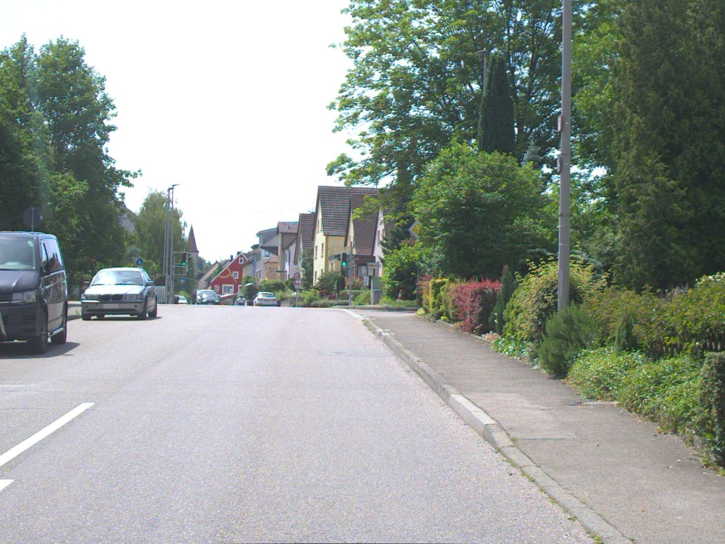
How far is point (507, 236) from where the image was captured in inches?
1506

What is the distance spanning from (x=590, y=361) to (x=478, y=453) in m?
5.83

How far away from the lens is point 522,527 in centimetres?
872

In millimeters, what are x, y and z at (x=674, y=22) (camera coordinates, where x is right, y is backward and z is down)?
(8842, -44115, -7018)

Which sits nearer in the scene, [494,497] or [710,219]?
[494,497]

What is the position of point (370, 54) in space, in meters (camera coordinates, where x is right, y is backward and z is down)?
(0.33, -66.62, -9.28)

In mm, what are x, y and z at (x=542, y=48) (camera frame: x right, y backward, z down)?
(7282, -62906, -8974)

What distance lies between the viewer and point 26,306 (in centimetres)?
2368

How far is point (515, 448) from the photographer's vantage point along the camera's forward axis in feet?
39.8

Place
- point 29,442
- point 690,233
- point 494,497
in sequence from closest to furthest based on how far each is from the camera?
point 494,497
point 29,442
point 690,233

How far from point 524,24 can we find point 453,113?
5.68 m

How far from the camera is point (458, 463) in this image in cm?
1160

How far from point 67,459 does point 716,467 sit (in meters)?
4.76

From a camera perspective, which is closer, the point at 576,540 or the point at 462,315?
the point at 576,540

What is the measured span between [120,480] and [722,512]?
3.88 meters

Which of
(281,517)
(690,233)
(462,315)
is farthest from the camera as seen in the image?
(690,233)

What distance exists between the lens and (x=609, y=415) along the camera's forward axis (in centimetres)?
1419

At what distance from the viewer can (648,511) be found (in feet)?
30.2

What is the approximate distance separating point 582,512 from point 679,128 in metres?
35.9

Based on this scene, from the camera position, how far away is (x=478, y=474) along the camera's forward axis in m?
11.0

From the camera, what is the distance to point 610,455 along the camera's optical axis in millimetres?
11775

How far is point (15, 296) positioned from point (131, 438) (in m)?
11.5

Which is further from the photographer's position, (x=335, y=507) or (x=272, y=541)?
(x=335, y=507)
